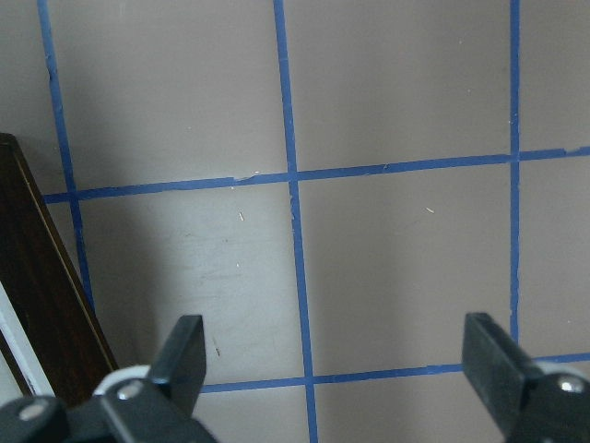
Input: What's the camera depth reading for the point at x=481, y=281?
A) 31 inches
B) 50 inches
C) 12 inches
D) 19 inches
Output: D) 19 inches
Input: Give me the depth of the point at x=282, y=102.
A) 17 inches
B) 9 inches
C) 35 inches
D) 4 inches
Output: A) 17 inches
Input: Measure the point at x=151, y=203 to the point at x=481, y=281, straight line.
A) 5 inches
B) 15 inches
C) 8 inches
D) 25 inches
Output: B) 15 inches
Input: How much farther from the camera is the point at x=355, y=415 than the point at x=484, y=60?
A) 3 inches
B) 2 inches
Output: A) 3 inches
Input: depth of the point at x=115, y=266
A) 38 inches
B) 19 inches
Output: B) 19 inches
